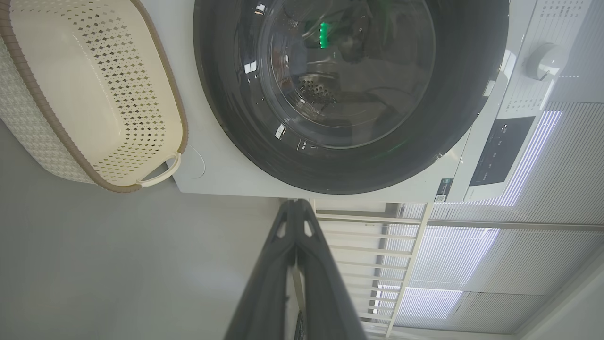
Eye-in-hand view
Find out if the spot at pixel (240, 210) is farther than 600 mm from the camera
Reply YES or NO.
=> YES
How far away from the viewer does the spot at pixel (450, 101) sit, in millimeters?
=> Approx. 354 mm
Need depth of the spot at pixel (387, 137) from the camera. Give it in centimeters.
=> Approx. 41.7 cm
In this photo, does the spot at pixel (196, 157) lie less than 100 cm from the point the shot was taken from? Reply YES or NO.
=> YES
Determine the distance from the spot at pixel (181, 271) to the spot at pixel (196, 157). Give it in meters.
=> Approx. 0.348 m
